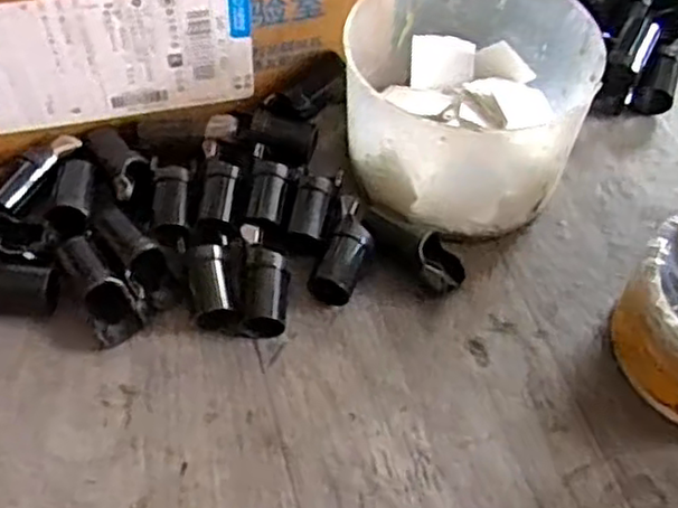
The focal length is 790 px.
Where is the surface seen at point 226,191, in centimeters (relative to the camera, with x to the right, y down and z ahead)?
(-5.4, -3.0, 37.6)

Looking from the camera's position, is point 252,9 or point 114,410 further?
point 252,9

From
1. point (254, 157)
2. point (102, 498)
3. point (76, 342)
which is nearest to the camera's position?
point (102, 498)

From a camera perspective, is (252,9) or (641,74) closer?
(252,9)

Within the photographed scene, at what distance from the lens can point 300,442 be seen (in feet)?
1.062

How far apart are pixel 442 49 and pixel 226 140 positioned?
123mm

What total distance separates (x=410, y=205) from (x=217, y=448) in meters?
0.140

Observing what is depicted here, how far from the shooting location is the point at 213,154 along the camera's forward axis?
38.8cm

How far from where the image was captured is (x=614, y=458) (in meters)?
0.320

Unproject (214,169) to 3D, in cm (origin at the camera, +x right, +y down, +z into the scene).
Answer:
(-6.1, -4.1, 38.2)

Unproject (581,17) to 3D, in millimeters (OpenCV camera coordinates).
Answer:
(112, -110, 363)

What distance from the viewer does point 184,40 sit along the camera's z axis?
0.372m

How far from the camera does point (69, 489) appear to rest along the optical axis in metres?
0.312

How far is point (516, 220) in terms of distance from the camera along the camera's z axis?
37.7 centimetres

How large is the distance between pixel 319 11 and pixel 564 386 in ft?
0.683

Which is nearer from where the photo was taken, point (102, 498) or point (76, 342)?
point (102, 498)

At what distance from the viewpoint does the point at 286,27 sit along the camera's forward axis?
0.383 metres

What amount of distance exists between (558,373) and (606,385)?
0.021 meters

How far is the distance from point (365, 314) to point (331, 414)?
50 millimetres

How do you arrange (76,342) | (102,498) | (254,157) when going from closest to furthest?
(102,498)
(76,342)
(254,157)

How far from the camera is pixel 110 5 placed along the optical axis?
1.135 feet

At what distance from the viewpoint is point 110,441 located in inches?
12.75

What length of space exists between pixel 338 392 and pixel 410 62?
183 mm
